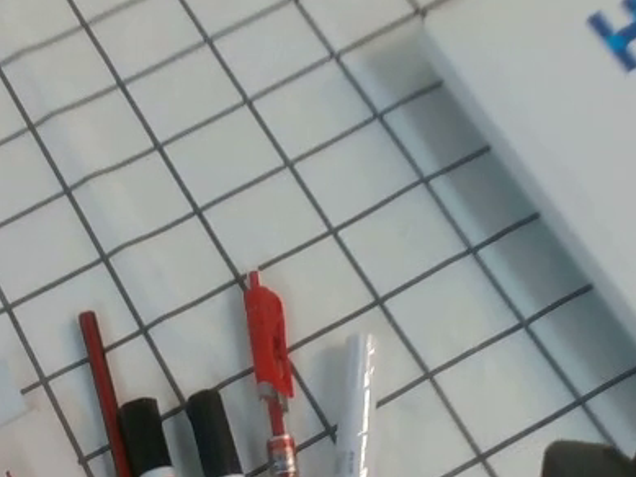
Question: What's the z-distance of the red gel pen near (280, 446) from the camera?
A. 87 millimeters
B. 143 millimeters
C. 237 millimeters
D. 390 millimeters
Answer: D. 390 millimeters

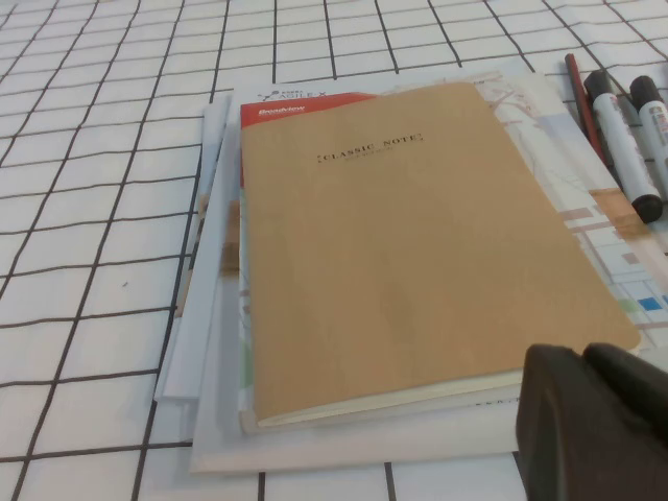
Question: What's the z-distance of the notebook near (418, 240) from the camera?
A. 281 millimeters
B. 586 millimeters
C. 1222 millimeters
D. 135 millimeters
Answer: A. 281 millimeters

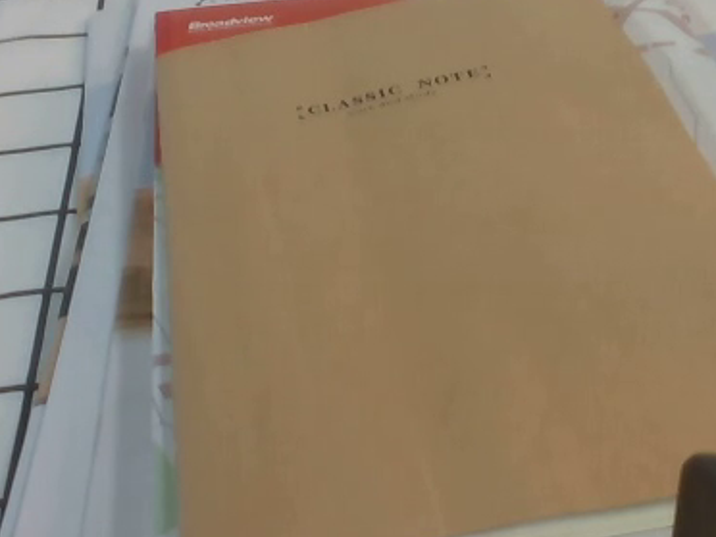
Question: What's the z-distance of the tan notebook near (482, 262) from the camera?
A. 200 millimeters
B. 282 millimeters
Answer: B. 282 millimeters

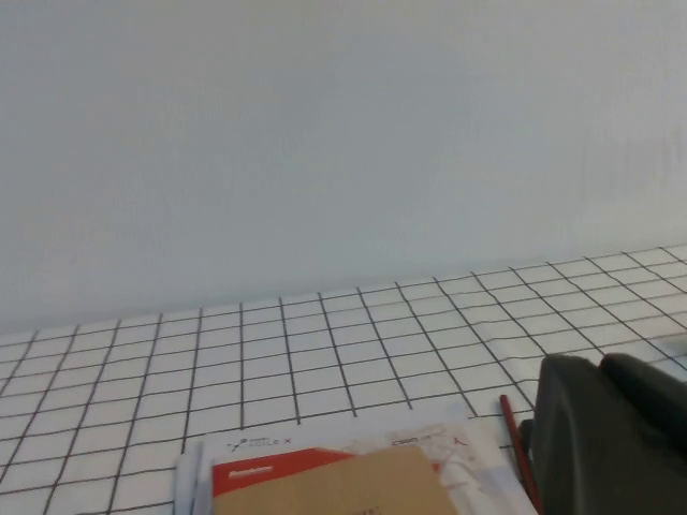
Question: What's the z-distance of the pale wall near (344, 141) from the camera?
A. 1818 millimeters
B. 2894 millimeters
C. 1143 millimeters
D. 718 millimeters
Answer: D. 718 millimeters

